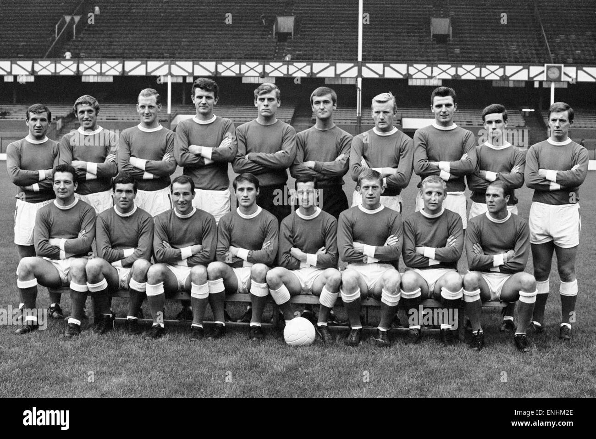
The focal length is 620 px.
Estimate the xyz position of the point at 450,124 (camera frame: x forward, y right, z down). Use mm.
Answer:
(5859, 1440, -898)

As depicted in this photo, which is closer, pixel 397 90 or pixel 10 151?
pixel 10 151

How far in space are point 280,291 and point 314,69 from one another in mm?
25927

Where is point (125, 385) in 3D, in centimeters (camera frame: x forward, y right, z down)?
(428, -119, 114)

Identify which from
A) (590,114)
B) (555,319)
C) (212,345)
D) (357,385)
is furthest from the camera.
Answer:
(590,114)

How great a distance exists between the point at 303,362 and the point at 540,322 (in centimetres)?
239

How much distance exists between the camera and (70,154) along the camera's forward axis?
19.7 ft

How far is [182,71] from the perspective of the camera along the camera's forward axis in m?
29.6

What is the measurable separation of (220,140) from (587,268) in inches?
217

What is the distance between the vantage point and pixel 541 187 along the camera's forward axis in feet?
18.1

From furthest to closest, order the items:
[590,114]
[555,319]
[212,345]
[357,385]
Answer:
[590,114], [555,319], [212,345], [357,385]

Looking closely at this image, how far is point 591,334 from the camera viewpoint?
219 inches

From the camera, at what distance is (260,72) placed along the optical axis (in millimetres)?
30156

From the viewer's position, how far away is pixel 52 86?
32.9 metres

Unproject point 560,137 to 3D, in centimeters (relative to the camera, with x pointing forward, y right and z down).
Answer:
(552, 234, -73)

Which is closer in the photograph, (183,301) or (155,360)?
(155,360)

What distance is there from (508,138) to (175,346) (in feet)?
85.5

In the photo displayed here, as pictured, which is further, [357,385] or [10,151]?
[10,151]

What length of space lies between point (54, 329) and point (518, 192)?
617 inches

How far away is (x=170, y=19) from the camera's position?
116 feet

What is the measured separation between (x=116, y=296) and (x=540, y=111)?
2927 cm

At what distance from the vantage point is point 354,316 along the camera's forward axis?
17.4 ft

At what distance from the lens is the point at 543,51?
32656 mm
